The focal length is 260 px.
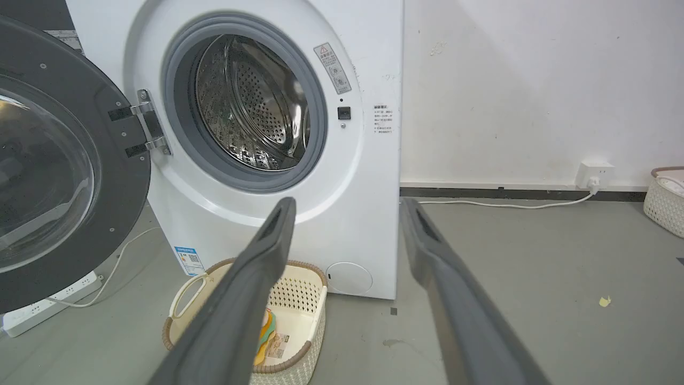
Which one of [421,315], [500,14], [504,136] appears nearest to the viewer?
[421,315]

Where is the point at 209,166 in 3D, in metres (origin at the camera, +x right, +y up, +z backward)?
(-0.289, 0.049, -0.579)

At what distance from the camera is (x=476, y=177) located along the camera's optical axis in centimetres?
100.3

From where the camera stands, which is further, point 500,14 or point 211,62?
point 500,14

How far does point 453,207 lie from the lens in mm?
1015

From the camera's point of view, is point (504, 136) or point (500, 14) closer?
point (500, 14)

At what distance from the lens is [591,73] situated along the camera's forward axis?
76.6cm

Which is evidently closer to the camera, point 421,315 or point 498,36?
point 421,315

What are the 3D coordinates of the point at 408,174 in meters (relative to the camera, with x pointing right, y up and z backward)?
(0.271, 0.060, -1.053)

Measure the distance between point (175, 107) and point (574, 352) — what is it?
95.8cm

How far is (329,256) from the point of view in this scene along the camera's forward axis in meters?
0.606

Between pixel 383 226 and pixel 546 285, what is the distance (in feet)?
1.627

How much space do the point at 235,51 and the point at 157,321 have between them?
720 millimetres

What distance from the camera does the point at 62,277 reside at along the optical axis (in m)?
0.456

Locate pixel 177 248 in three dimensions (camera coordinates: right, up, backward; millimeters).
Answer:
(-446, -164, -713)

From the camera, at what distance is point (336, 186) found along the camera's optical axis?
0.527m

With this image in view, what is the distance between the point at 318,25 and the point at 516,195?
3.165 feet

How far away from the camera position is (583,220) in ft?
2.833

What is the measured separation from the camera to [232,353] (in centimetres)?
5.8

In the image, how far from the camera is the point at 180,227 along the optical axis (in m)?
0.665

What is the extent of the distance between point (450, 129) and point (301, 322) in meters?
0.785

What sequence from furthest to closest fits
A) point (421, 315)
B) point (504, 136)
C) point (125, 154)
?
point (504, 136), point (421, 315), point (125, 154)

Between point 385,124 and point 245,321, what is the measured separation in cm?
40.4
